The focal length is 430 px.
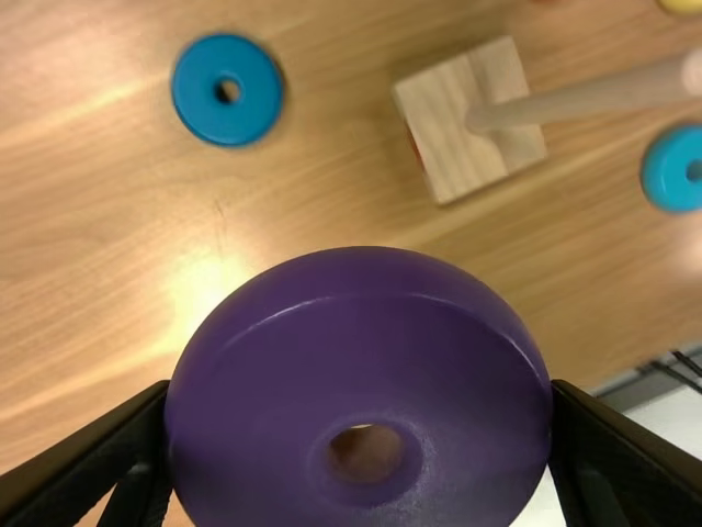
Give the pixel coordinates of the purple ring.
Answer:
(362, 309)

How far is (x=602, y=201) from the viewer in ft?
1.072

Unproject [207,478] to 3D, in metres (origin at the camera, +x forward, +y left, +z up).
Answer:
(0.076, 0.026, -0.039)

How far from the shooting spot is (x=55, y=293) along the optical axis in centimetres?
29.0

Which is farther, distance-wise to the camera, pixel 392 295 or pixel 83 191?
pixel 83 191

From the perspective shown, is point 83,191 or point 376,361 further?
point 83,191

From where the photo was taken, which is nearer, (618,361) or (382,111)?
(382,111)

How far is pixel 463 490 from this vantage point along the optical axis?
82 mm

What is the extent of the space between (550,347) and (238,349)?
0.336 metres

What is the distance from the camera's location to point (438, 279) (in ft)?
0.239

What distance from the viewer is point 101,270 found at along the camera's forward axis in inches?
11.45

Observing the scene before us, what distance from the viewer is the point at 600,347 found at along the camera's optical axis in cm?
35.4

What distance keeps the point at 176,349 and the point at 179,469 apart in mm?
254

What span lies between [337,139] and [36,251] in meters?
0.214

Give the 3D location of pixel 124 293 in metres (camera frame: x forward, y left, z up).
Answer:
(0.296, 0.160, -0.022)

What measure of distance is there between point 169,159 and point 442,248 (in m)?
0.199

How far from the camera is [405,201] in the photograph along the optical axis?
1.008ft

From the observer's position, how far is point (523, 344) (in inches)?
2.96
